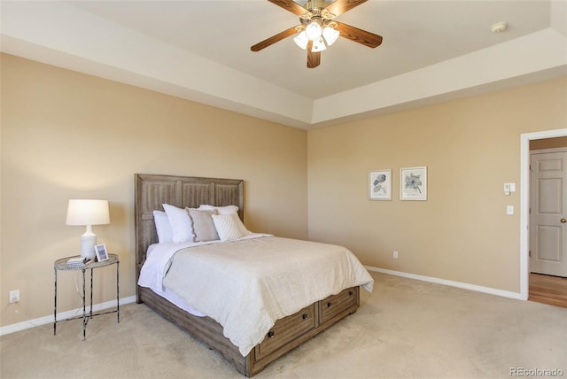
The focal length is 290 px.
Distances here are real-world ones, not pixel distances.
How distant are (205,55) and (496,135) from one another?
3.88 m

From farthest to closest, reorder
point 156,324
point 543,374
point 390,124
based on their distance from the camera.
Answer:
point 390,124 > point 156,324 > point 543,374

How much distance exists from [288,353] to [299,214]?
11.5 ft

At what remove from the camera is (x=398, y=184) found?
4734 millimetres

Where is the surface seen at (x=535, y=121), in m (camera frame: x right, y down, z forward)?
(3.06, -0.82, 3.54)

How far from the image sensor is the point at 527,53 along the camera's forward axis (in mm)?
3221

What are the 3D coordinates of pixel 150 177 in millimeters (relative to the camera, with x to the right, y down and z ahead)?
(-1670, -150, 3654)

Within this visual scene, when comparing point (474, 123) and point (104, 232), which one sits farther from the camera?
point (474, 123)

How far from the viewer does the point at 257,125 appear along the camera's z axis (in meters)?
5.08

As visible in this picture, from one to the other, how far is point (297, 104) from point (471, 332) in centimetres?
395

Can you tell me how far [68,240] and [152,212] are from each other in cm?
88

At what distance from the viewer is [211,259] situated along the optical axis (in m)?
2.61

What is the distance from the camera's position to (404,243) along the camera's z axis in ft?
15.3

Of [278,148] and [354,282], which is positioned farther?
[278,148]

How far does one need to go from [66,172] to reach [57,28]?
1.39 meters

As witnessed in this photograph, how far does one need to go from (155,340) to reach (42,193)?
1879 mm

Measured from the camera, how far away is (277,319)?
7.32 ft

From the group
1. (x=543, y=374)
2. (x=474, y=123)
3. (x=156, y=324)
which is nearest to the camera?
(x=543, y=374)

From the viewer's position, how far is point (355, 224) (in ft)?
17.3

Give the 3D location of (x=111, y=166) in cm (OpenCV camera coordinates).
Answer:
(-202, -28, 343)

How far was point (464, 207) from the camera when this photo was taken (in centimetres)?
407

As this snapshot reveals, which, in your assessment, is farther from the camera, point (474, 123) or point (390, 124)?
point (390, 124)

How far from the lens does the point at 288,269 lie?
2.45 meters
